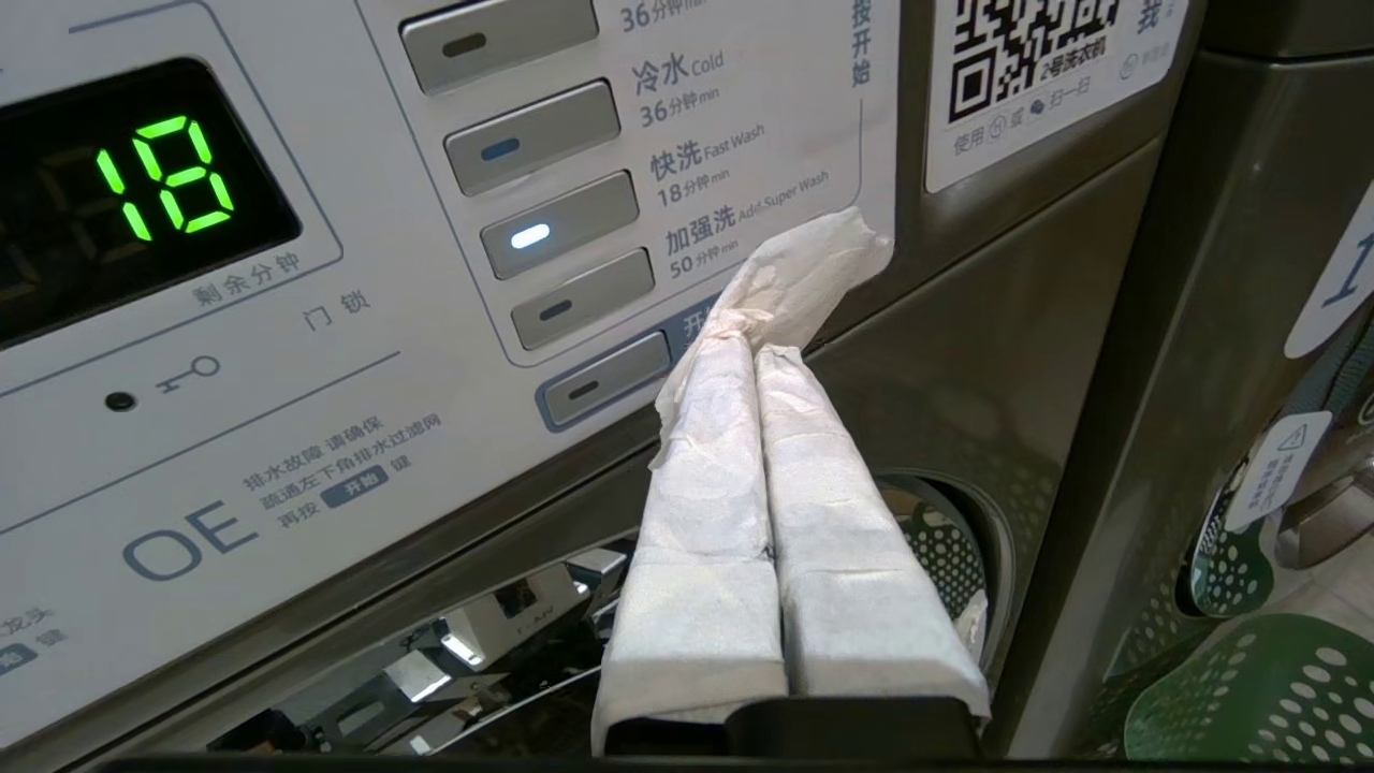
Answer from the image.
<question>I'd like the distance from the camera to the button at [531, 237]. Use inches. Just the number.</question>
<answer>4.5</answer>
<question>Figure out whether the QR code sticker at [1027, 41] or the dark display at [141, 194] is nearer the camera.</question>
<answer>dark display</answer>
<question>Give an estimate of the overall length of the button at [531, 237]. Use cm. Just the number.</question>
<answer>2.7</answer>
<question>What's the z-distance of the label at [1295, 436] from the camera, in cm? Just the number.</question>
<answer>42.1</answer>
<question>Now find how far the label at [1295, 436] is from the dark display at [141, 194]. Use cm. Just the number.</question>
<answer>55.0</answer>
